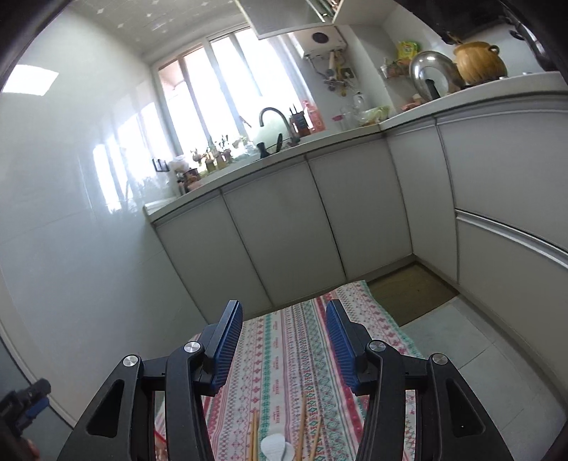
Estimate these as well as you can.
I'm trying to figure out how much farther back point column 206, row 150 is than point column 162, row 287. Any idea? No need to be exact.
~0.54 meters

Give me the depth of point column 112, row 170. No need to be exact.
~0.72 meters

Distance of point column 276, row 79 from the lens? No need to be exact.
~1.34 meters

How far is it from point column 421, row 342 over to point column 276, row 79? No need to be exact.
~1.92 meters

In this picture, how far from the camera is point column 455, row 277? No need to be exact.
~0.72 meters

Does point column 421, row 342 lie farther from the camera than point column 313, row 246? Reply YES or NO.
NO

